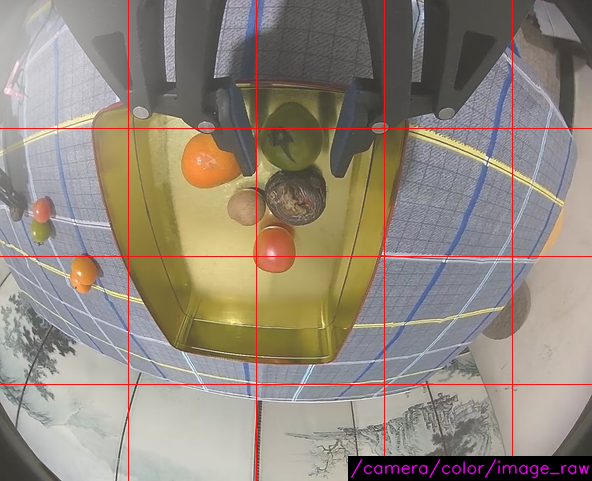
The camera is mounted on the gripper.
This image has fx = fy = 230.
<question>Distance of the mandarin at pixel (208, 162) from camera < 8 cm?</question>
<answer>No</answer>
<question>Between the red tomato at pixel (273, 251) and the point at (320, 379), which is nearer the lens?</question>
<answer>The red tomato at pixel (273, 251), I think.</answer>
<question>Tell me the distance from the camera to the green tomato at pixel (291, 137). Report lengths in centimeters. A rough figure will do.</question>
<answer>I'd say 11 cm.</answer>
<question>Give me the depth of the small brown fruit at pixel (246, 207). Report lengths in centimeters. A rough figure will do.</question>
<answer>It's 14 cm away.</answer>
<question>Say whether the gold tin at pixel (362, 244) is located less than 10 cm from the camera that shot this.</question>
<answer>No</answer>
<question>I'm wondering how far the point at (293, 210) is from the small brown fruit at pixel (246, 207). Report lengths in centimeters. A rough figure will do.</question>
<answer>I get 3 cm.</answer>
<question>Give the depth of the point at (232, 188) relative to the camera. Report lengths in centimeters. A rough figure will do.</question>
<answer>16 cm from the camera.</answer>
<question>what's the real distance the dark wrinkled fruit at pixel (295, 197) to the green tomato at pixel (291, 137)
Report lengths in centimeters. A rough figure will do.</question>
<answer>The distance is about 4 cm.</answer>
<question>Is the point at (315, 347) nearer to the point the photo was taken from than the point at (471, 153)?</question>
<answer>No</answer>
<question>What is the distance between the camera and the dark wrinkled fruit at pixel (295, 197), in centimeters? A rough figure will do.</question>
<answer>About 13 cm.</answer>
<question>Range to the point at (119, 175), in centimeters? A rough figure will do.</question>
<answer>That's 12 cm.</answer>
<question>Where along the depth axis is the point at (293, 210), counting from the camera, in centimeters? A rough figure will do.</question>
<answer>Estimated at 14 cm.</answer>
